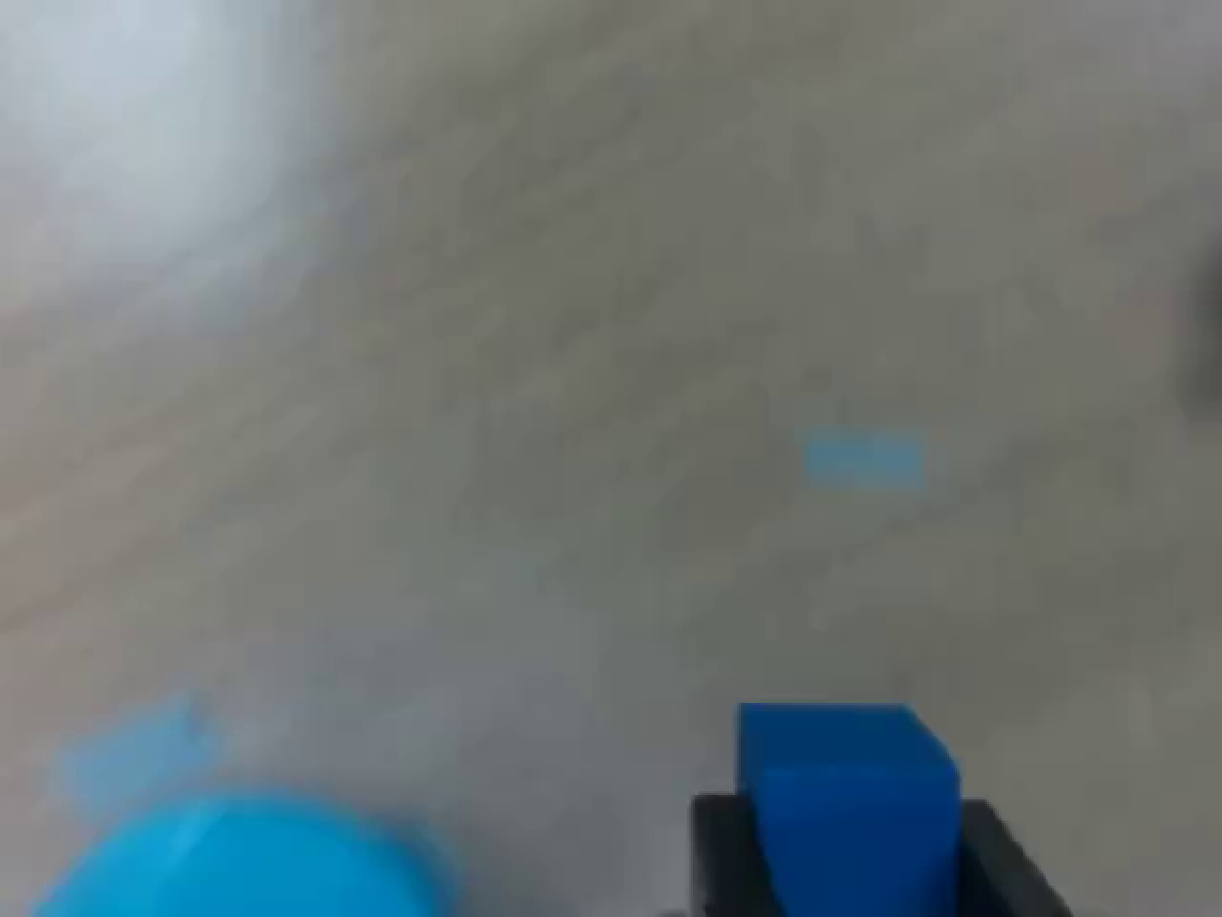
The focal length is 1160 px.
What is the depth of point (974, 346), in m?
0.225
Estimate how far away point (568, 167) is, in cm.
21.6
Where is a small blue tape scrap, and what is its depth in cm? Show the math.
Location: (163, 744)
Opposite edges: (63, 794), (207, 722)
Span in pixels = sqrt((207 - 63)^2 + (794 - 722)^2) = 161 px
Actual span ≈ 3.4 cm
Depth = focal length * actual span / span in pixels = 1160 * 3.4 / 161 = 24.5 cm
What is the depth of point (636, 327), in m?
0.223
